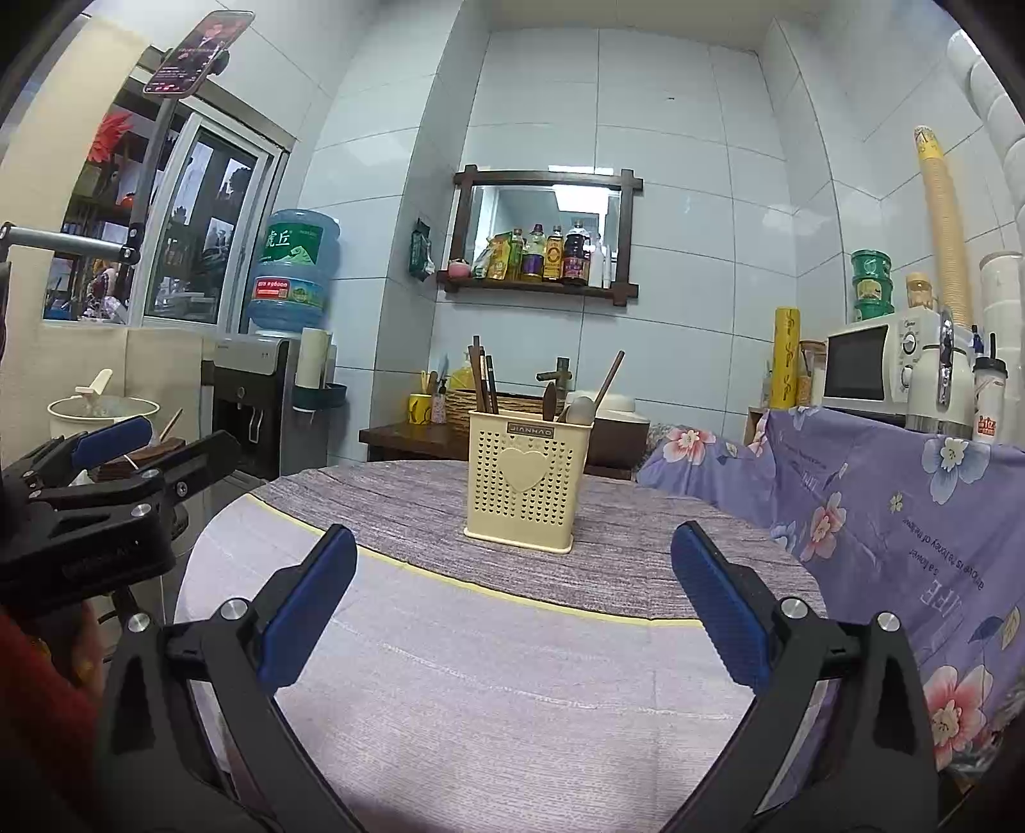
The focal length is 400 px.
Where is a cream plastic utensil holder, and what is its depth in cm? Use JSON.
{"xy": [524, 461], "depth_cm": 43.8}
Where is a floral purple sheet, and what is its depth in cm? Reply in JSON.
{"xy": [820, 470], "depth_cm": 74.4}
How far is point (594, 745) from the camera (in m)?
0.159
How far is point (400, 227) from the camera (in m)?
1.155
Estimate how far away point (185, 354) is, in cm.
87.5
